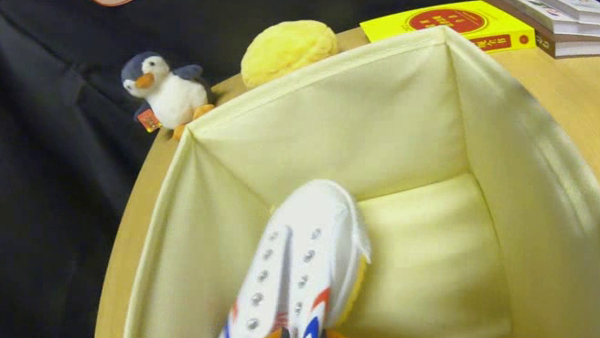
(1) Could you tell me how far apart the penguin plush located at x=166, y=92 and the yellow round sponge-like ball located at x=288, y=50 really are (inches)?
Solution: 11.0 inches
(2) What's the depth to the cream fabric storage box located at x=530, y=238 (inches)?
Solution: 4.1 inches
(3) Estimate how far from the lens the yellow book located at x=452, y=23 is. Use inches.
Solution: 15.2 inches
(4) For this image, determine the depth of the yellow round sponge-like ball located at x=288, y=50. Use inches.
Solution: 16.0 inches
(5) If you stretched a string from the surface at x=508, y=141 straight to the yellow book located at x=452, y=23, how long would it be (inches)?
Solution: 16.1 inches
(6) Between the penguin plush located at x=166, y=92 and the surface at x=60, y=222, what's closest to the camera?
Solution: the penguin plush located at x=166, y=92
